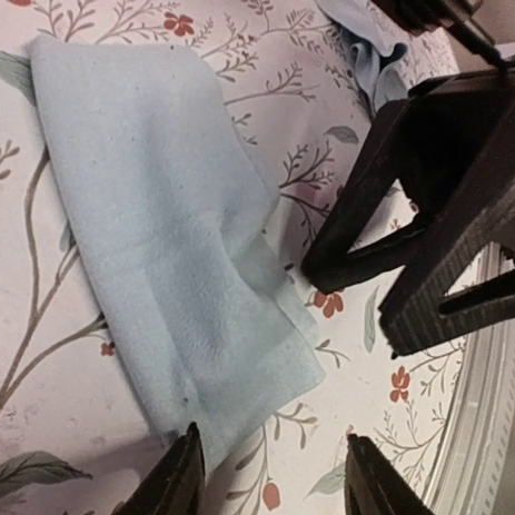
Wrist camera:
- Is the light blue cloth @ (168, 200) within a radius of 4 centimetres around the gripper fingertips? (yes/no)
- no
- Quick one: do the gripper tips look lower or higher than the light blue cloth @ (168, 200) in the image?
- lower
